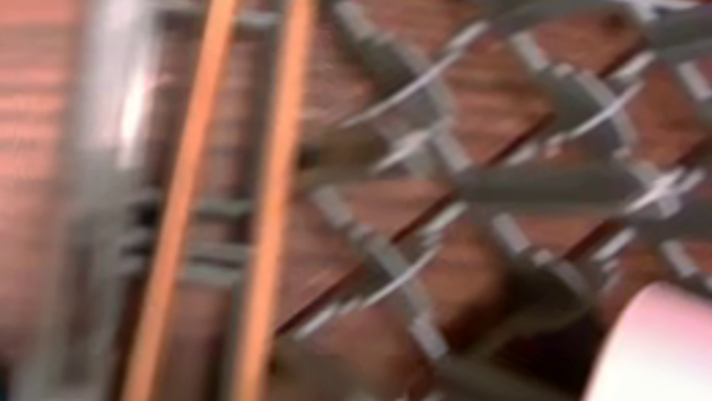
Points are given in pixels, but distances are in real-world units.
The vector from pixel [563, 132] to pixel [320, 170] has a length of 7 cm.
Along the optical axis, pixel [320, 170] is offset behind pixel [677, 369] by 7 cm.
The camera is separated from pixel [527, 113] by 28 cm.
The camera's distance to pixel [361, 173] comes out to 25 cm.
